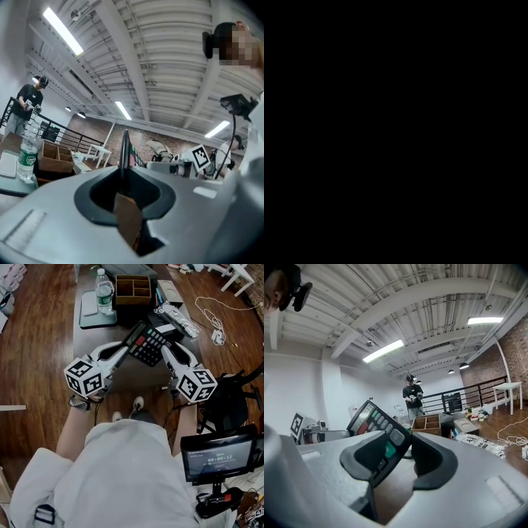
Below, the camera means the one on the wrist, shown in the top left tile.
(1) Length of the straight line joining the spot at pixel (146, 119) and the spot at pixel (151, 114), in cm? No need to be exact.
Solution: Around 36 centimeters.
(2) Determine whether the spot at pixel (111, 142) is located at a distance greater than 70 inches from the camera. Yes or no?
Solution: Yes.
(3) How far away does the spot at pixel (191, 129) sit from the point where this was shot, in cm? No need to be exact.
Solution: Around 313 centimeters.
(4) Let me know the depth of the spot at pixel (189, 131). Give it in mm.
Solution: 2786 millimeters, roughly.
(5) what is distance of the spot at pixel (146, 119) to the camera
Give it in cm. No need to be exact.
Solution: Roughly 348 centimeters.
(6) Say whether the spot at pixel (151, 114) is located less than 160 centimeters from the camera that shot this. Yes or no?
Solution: No.
